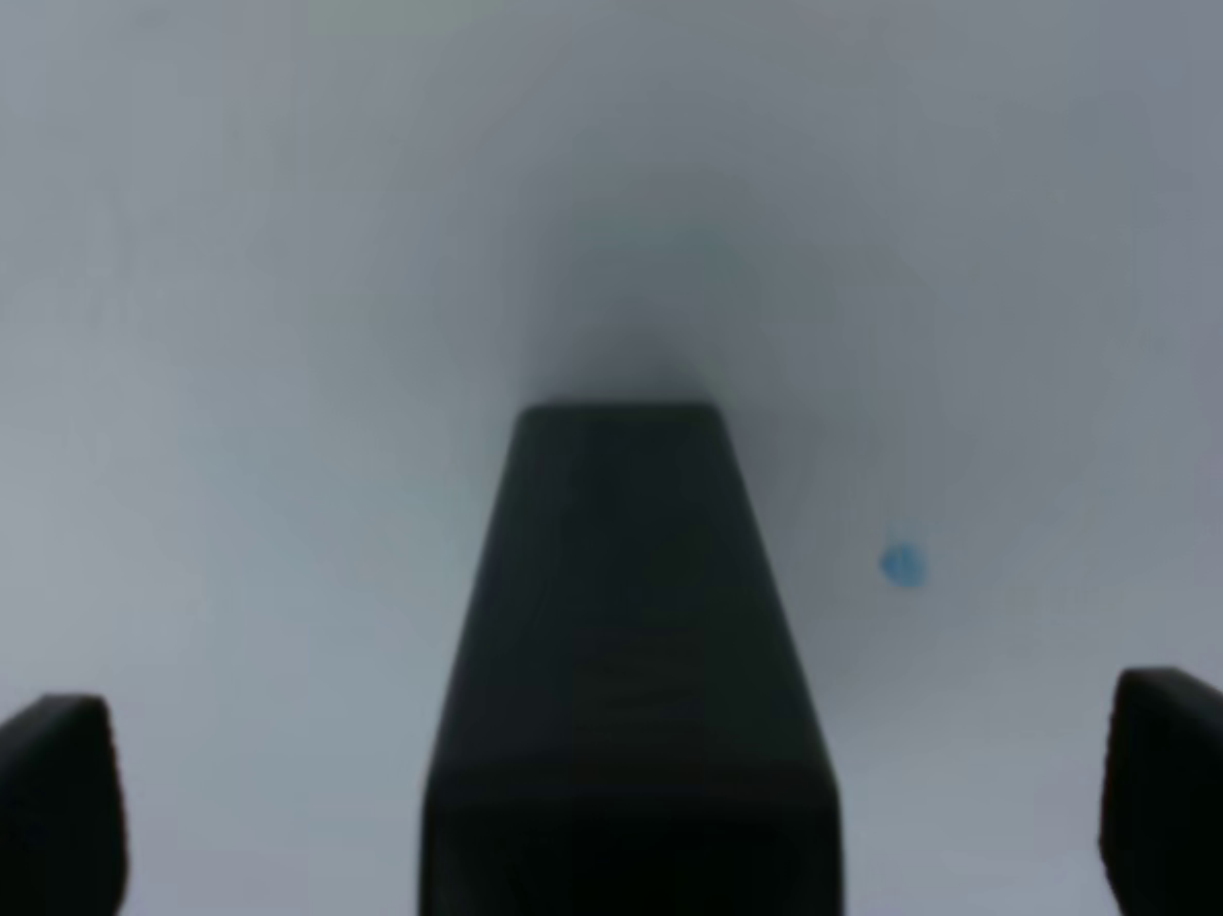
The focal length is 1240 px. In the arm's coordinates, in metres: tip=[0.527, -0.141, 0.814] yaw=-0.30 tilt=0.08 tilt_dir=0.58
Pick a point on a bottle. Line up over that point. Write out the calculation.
Bottle: pixel (624, 630)
Spot straight below the gripper: (619, 748)
Gap right in the picture ≈ 0.001 m
Gap up in the picture ≈ 0.010 m
Picture right, in the arm's axes = (cos(yaw), sin(yaw)) = (cos(-0.30), sin(-0.30)) = (0.955, -0.296)
Picture up, in the arm's axes = (-sin(yaw), cos(yaw)) = (0.296, 0.955)
Move = gap right × picture right + gap up × picture up = 0.001 × (0.955, -0.296) + 0.010 × (0.296, 0.955) = (0.004, 0.009) m
New position = tip + move = (0.527, -0.141) + (0.004, 0.009) = (0.531, -0.132) m
Length of the move = √(0.004² + 0.009²) = 0.010 m
Lined up to begin with (within 0.02 m)? 0.010 < 0.02, so yes
